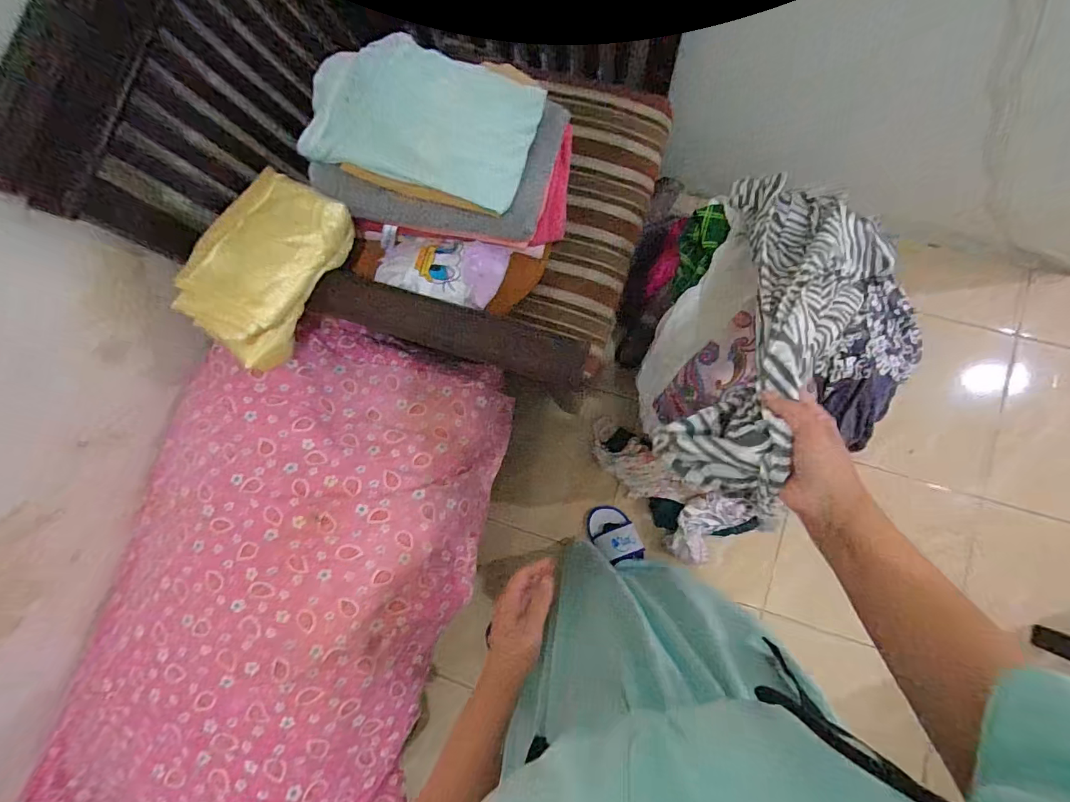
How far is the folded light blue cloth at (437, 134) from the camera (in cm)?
59.4
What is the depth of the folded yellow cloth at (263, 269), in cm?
62.9
